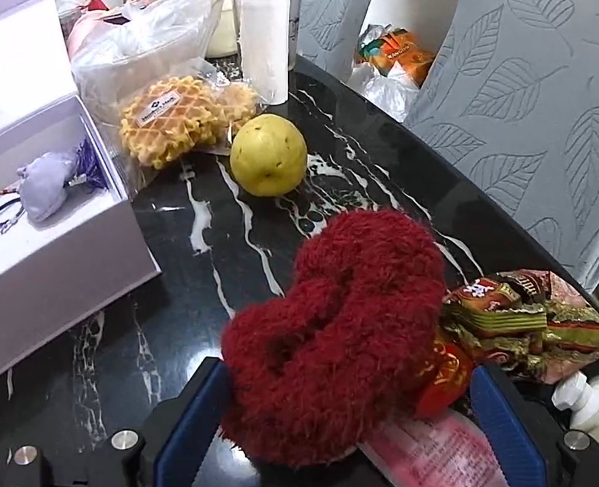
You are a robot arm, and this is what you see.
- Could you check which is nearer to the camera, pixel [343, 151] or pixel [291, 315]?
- pixel [291, 315]
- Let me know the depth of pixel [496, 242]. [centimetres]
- 23.5 centimeters
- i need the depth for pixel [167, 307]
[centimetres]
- 20.4 centimeters
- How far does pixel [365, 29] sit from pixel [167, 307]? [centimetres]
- 205.0 centimeters
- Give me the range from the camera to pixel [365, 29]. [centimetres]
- 180.5 centimeters
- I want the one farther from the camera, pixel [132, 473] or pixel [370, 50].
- pixel [370, 50]
